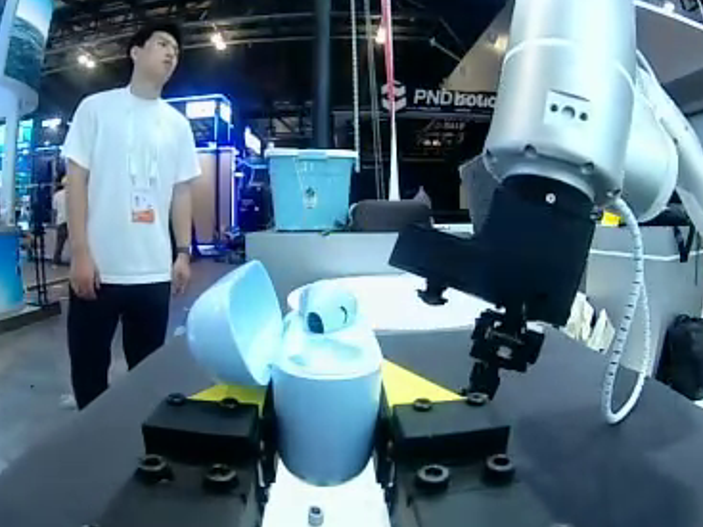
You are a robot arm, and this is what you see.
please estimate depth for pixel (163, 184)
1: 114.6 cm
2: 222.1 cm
1
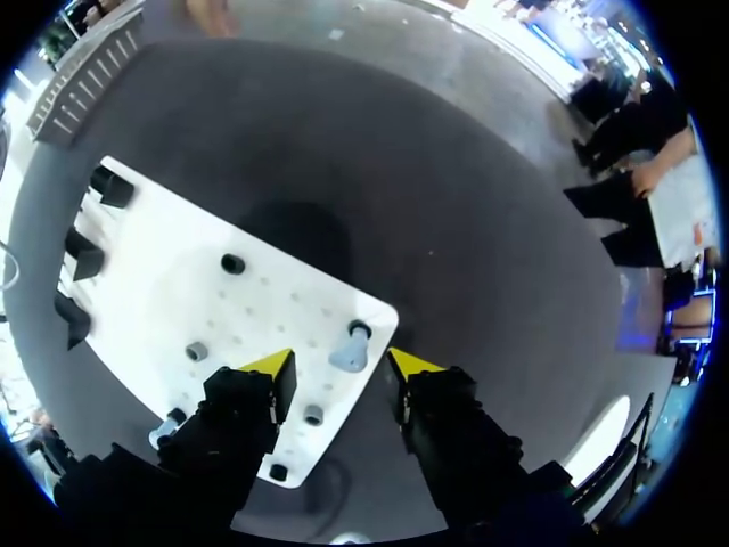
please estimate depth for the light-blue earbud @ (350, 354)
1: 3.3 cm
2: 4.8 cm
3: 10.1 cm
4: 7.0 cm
3
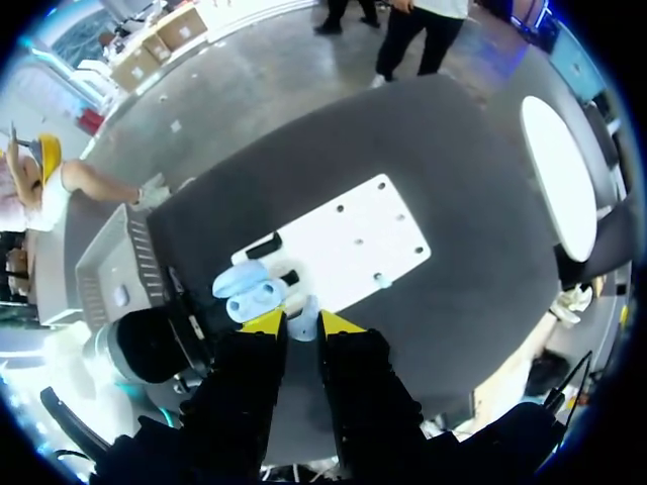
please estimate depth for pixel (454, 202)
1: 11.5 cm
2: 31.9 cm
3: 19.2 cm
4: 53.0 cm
2
